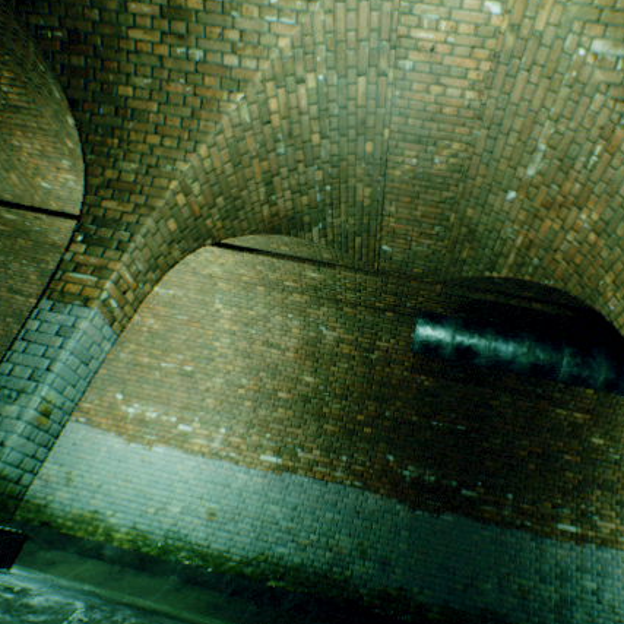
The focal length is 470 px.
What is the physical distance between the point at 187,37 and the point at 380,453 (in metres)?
6.49

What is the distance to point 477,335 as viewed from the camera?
20.0ft

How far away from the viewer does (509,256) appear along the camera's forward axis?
5269mm

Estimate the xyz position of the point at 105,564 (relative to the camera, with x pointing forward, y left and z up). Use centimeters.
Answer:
(728, 300, -376)

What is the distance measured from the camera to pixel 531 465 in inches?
296

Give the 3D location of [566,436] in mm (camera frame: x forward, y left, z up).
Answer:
(7454, -4325, -2110)

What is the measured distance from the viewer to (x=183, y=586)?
700 centimetres

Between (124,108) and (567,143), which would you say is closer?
(567,143)

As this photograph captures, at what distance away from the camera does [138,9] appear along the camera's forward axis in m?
4.14

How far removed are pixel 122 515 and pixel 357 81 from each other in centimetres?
734

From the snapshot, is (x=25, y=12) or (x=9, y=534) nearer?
(x=9, y=534)

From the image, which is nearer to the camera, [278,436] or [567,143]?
[567,143]

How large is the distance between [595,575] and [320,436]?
4.83 meters

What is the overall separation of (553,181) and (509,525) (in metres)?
5.62

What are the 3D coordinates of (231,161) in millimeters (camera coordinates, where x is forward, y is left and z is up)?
(4554, 730, 1418)

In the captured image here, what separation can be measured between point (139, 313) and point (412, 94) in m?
6.49

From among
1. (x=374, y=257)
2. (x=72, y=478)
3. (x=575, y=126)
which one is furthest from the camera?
(x=72, y=478)

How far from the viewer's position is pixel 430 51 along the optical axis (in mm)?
3925

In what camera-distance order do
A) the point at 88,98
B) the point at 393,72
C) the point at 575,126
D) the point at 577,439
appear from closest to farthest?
the point at 575,126 < the point at 393,72 < the point at 88,98 < the point at 577,439

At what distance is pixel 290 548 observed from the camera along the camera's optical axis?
7.37 meters

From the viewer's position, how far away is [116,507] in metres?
7.96

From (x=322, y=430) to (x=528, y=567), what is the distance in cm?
392

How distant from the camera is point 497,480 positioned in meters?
7.51
